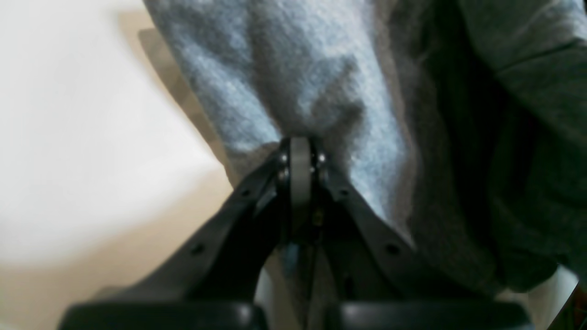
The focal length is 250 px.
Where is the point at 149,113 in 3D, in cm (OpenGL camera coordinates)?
(-7.2, 2.6, -11.9)

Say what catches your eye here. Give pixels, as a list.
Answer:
- t-shirt (312, 83)

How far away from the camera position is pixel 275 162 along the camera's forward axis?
0.101 m

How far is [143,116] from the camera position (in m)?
0.119

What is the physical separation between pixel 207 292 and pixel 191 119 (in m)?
0.093

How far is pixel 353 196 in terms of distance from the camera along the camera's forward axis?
0.273ft

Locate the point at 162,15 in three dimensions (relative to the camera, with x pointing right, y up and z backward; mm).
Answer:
(-58, 65, -106)

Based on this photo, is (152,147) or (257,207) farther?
(152,147)

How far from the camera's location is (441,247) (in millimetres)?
143

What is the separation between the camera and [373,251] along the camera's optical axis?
6.1 cm

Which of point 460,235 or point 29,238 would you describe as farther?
point 460,235

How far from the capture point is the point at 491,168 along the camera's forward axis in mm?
147

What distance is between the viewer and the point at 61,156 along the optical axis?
0.350ft

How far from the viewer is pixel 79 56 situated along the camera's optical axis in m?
0.111

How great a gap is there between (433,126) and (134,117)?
0.160 metres

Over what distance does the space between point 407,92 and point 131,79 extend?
0.146 meters

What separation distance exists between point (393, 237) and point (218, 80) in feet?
0.310

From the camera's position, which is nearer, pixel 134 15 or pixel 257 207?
pixel 257 207
